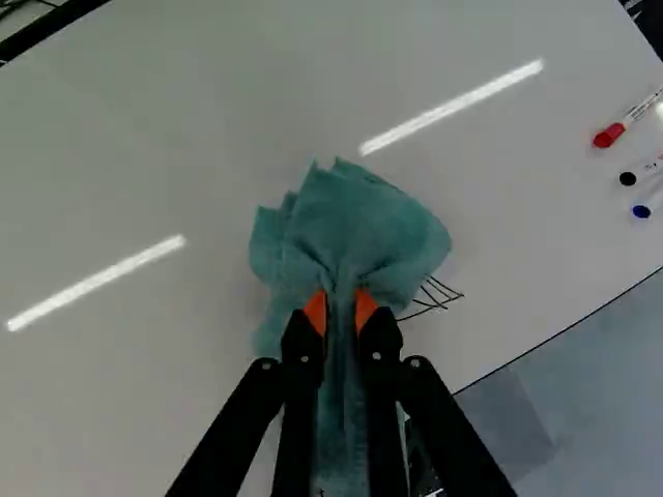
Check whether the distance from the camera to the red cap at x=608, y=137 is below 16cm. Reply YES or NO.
NO
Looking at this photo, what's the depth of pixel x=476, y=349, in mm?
It's 254mm away.
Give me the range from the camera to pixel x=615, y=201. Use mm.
Its depth is about 264mm.
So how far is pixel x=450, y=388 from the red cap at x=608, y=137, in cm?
~31.9cm
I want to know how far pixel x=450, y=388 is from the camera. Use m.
About 0.252m from the camera.
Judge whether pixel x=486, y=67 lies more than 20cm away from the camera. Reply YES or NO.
YES
